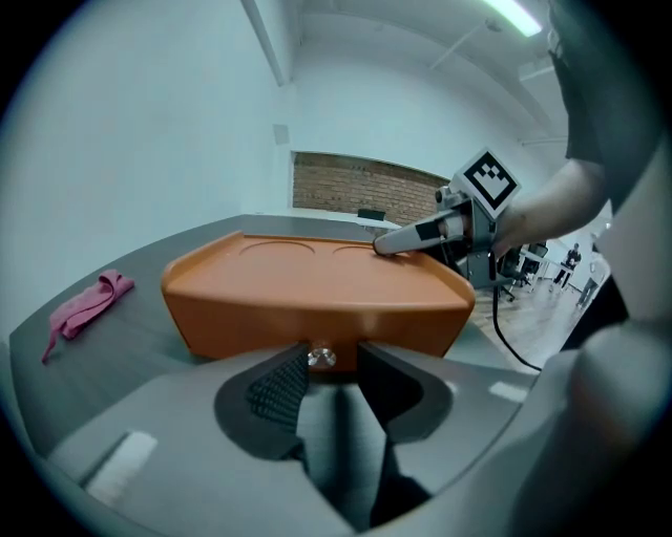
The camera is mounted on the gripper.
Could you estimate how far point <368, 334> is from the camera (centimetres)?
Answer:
Somewhere near 9.8 centimetres.
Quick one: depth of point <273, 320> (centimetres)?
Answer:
Somewhere near 9.5 centimetres.
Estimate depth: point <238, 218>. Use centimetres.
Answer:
76.8 centimetres or so.
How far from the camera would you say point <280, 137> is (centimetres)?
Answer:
120.4 centimetres from the camera.
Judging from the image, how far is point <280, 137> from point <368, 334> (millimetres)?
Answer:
Best guess: 1760 millimetres.
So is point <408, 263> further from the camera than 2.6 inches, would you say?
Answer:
Yes
